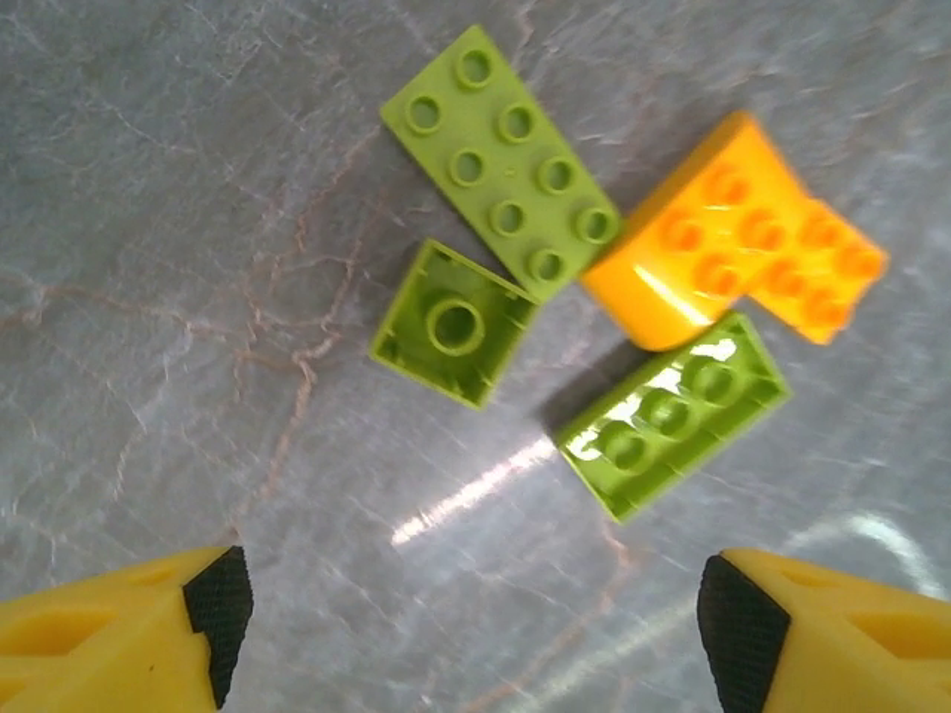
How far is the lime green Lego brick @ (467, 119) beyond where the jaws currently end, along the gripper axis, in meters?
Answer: about 0.084 meters
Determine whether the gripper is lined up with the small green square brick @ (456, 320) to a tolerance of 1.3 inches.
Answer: yep
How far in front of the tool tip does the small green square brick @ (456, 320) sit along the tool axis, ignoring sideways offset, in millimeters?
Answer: about 67 millimeters
